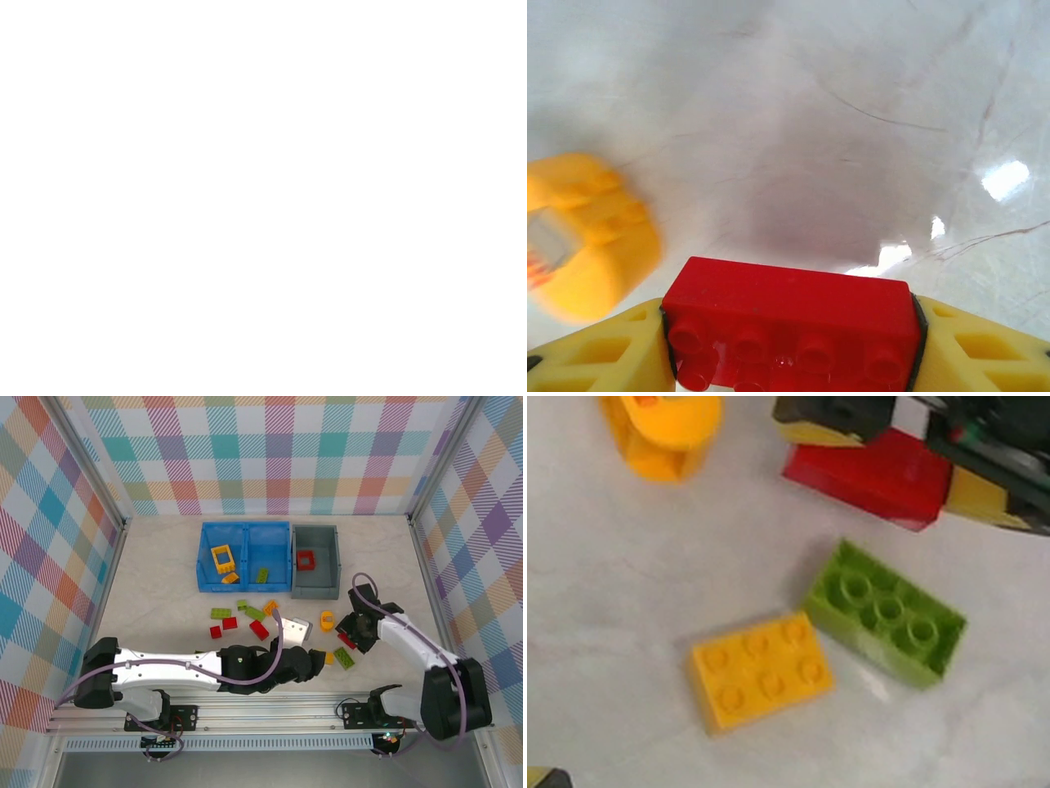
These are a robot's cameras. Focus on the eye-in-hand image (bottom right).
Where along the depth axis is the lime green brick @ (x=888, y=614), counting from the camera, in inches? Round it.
13 in.
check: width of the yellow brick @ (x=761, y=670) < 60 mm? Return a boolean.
True
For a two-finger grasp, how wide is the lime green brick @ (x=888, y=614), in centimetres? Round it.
4 cm.
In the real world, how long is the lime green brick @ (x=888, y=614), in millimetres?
65 mm.
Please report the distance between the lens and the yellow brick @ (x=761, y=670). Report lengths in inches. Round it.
11 in.
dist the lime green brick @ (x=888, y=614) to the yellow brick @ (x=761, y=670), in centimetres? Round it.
6 cm.
